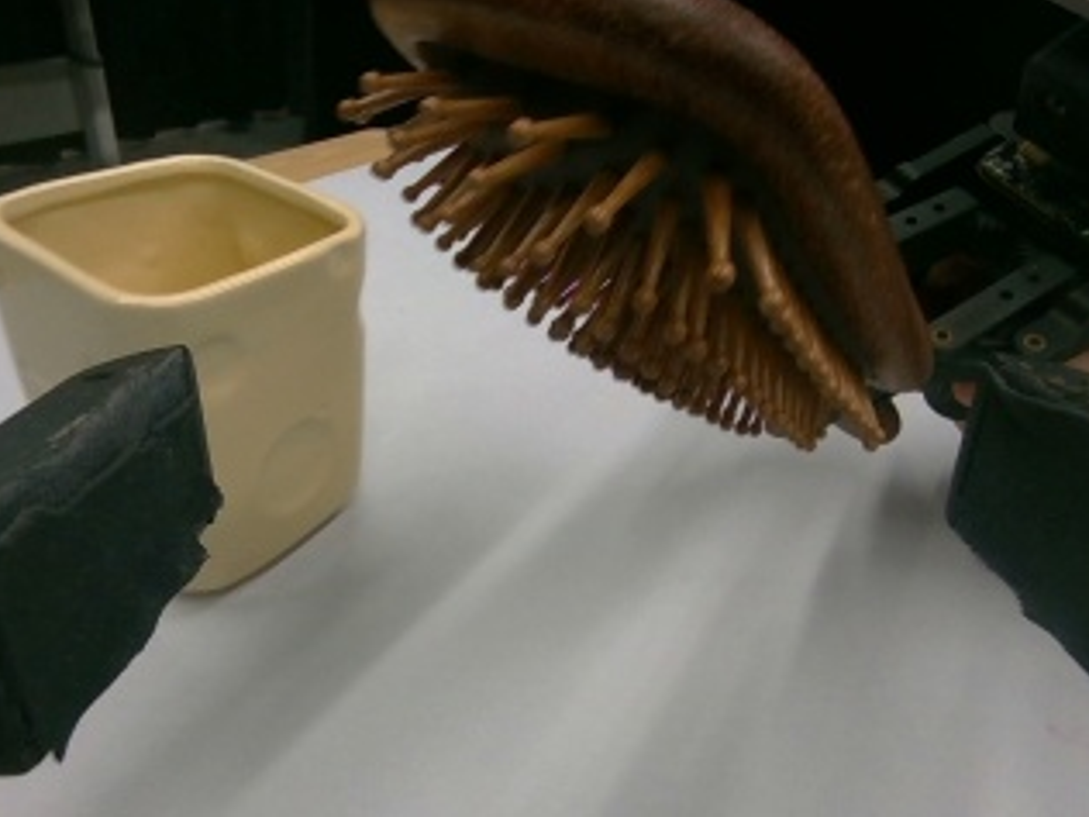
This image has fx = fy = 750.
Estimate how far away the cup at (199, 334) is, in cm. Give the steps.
Physical size ≈ 13.2 cm
Edge pixels: (149, 163), (267, 566)
Size in pixels = √((267 - 149)² + (566 - 163)²) = 420 px
Depth = focal length × physical size / size in pixels = 750 × 13.2 / 420 = 23.6 cm
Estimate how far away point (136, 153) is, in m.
2.08
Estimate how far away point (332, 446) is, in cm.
24.4
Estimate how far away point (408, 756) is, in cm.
20.6
